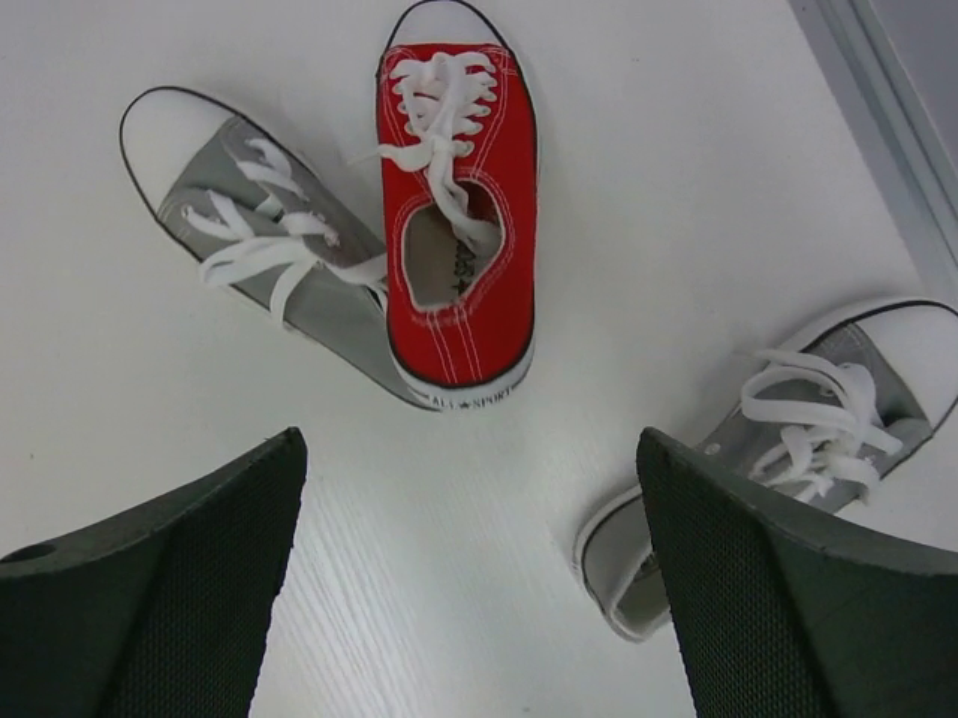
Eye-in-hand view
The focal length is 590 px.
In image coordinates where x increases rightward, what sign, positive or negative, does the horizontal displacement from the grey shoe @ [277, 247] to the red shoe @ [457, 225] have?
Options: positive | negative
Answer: positive
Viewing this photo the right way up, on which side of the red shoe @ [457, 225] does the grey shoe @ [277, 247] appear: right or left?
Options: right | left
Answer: left
